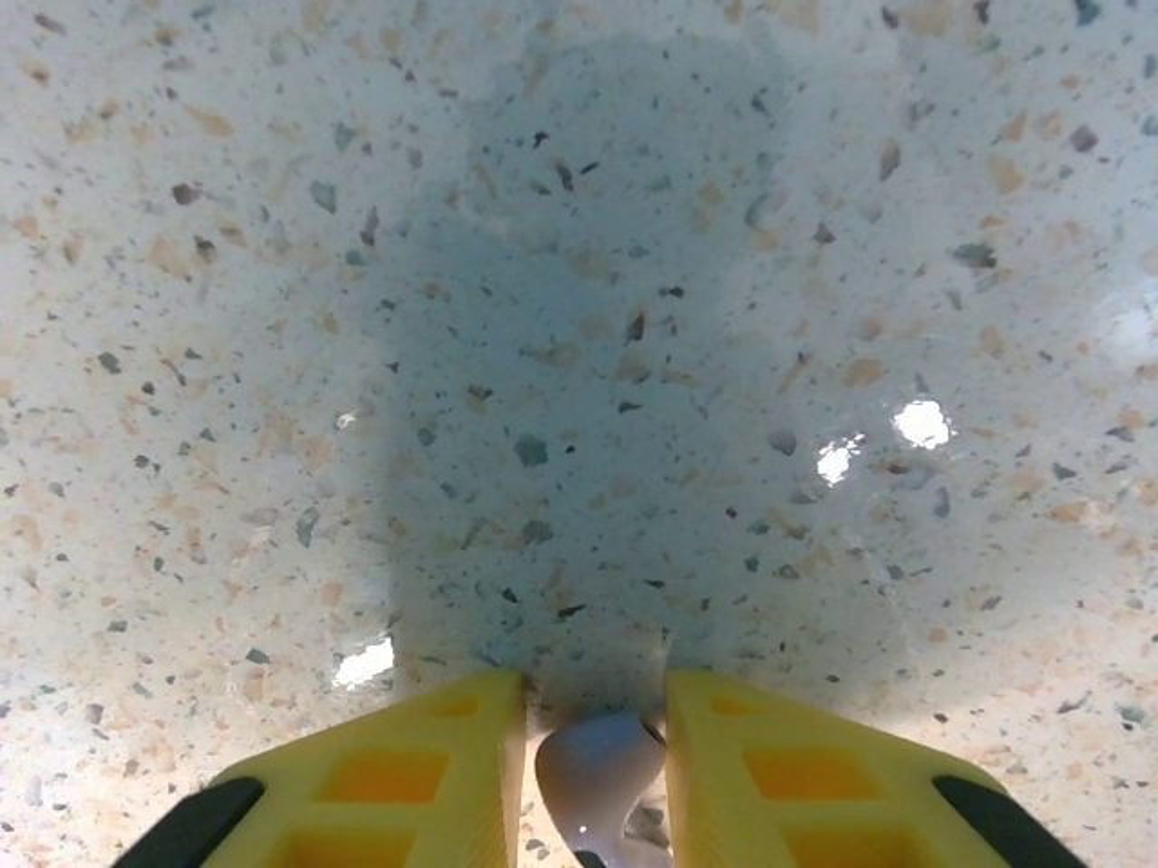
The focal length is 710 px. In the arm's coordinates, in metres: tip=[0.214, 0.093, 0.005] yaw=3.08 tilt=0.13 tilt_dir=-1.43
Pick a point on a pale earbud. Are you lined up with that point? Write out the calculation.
Pale earbud: at (597, 774)
Where the gripper would land: (592, 704)
Offset right in the image: about 0.001 m
Offset up in the image: about -0.006 m
Image right, in the arm's axes = (cos(yaw), sin(yaw)) = (cos(3.08), sin(3.08)) = (-0.998, 0.062)
Image up, in the arm's axes = (-sin(yaw), cos(yaw)) = (-0.062, -0.998)
Move = offset right * image right + offset up * image up = 0.001 * (-0.998, 0.062) + (-0.006) * (-0.062, -0.998) = (-0.001, 0.006) m
Goal = tip + move = (0.214, 0.093) + (-0.001, 0.006) = (0.213, 0.099) m
Length of the move = sqrt((-0.001)^2 + 0.006^2) = 0.006 m
Lined up (within 0.02 m)? 0.006 < 0.02, so yes
